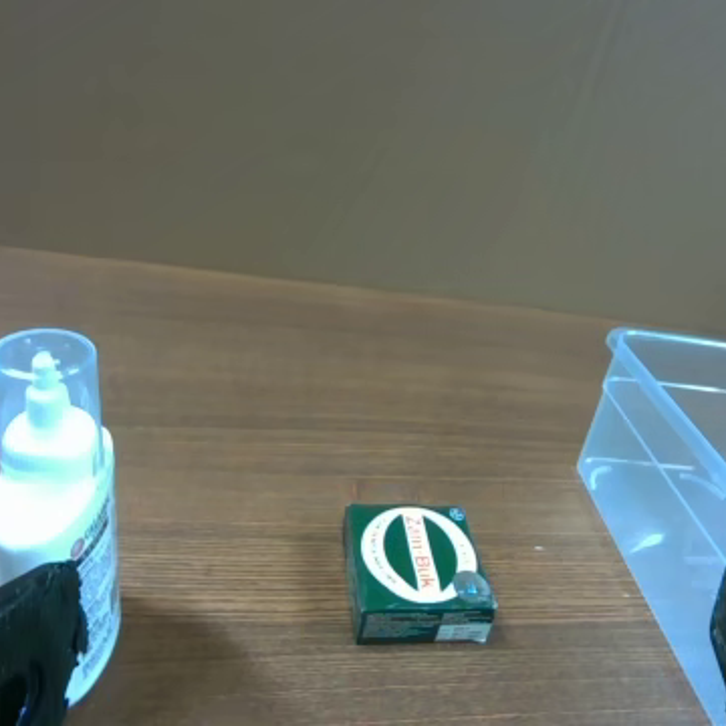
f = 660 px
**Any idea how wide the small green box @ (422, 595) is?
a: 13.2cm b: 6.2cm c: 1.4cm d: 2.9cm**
b

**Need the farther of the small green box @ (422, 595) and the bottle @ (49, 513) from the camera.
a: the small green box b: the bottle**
a

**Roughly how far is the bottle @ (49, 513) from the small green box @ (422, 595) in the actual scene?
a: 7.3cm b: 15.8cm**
b

